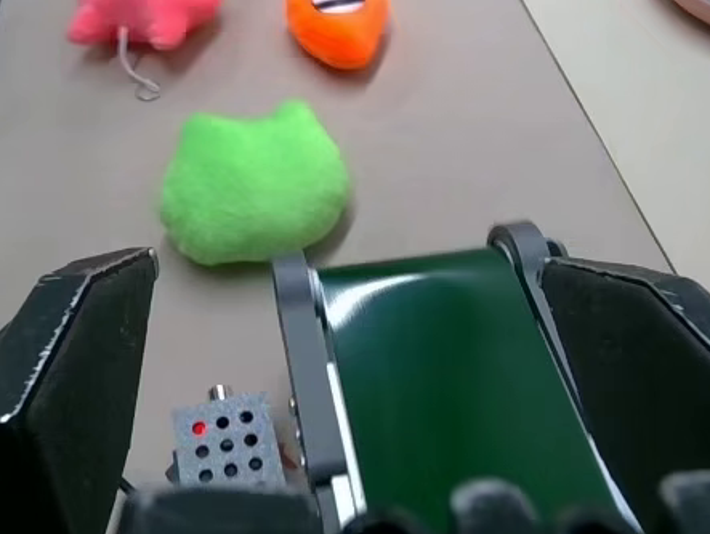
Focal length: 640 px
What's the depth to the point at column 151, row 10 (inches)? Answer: 15.1 in
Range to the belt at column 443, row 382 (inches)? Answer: 9.1 in
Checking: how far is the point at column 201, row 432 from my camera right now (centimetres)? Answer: 24.7 cm
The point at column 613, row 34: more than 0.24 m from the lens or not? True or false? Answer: true
